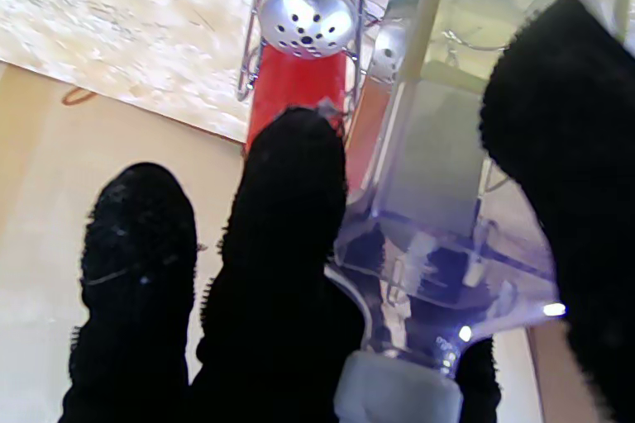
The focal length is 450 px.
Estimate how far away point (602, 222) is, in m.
0.058
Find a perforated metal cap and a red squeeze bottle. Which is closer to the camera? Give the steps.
Perforated metal cap: pixel (309, 23), depth ≈ 16.6 cm
Red squeeze bottle: pixel (298, 81), depth ≈ 19.5 cm
Depths: 16.6 < 19.5
Closer: perforated metal cap
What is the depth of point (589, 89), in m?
0.062
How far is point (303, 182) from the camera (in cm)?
8.8
